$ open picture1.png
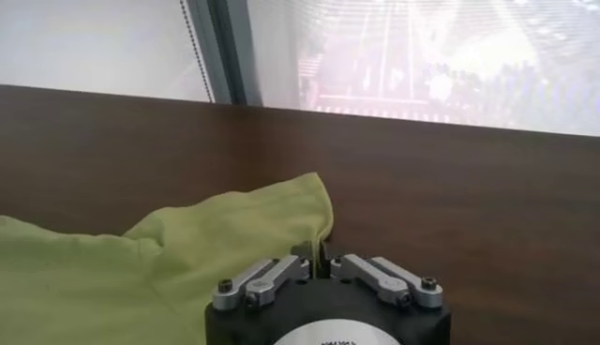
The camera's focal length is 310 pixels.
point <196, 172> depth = 29.1 cm
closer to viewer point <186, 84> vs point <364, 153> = point <364, 153>
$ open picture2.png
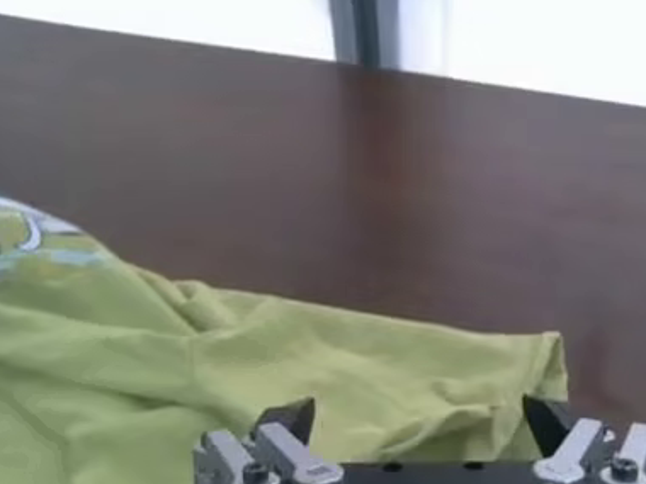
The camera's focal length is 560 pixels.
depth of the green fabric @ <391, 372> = 32.8 cm
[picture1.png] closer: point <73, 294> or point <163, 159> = point <73, 294>
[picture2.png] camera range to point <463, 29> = 73.1 cm
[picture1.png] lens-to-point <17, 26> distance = 58.9 cm
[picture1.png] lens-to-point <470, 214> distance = 24.1 cm
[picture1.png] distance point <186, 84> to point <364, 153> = 45.6 cm
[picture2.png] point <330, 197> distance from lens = 47.6 cm
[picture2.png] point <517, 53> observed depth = 71.2 cm
